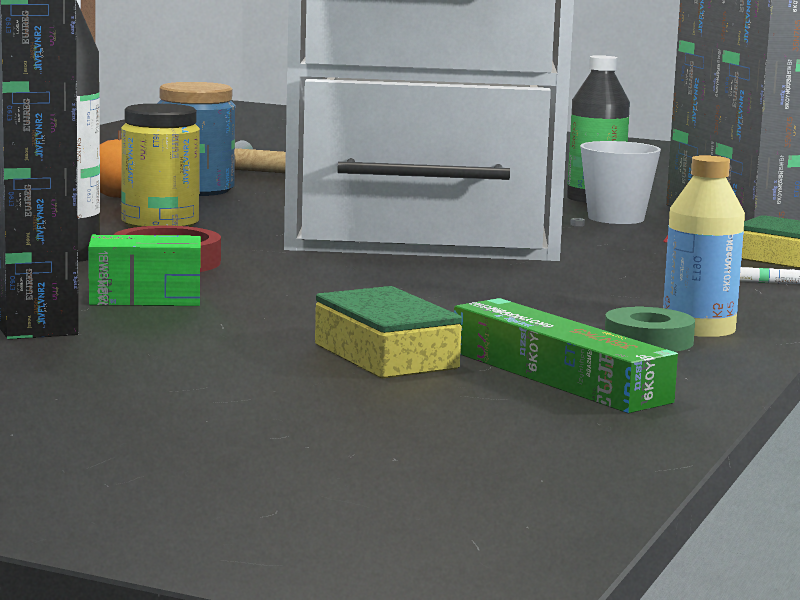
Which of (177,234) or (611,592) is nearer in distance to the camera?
(611,592)

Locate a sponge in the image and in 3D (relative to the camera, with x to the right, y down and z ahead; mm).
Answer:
(388, 331), at (-8, 23, 1341)

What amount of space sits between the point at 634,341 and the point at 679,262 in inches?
7.23

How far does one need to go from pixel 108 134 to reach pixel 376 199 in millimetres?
768

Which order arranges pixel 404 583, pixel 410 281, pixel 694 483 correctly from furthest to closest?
pixel 410 281 > pixel 694 483 > pixel 404 583

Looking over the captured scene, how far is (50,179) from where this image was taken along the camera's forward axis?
1.402 metres

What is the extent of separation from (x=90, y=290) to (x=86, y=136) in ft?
0.646

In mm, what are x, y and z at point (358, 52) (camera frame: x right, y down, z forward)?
(-38, -226, 1705)

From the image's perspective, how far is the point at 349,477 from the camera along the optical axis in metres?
1.137

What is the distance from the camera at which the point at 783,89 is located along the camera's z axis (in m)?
1.852

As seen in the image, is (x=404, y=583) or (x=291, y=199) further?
(x=291, y=199)

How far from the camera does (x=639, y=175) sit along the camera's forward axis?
1.923 meters

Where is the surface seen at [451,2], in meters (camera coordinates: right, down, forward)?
(0.047, -0.269, 1.691)

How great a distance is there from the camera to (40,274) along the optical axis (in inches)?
55.76

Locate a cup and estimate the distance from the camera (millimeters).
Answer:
(618, 180), 1922 millimeters

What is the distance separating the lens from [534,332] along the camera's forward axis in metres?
1.350

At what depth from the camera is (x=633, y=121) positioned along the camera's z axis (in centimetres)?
560.9

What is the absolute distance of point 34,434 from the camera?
1.198m

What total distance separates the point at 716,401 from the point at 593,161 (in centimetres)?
64.4
